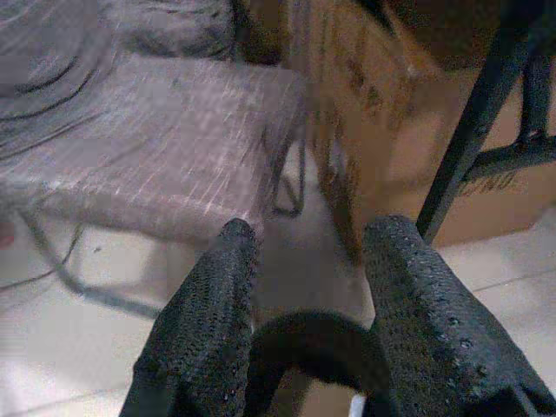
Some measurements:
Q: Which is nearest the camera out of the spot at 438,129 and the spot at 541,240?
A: spot at 438,129
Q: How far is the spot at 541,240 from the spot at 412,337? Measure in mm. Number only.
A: 1061
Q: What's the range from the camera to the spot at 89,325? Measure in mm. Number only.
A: 773
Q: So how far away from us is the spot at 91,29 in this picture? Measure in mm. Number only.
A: 651
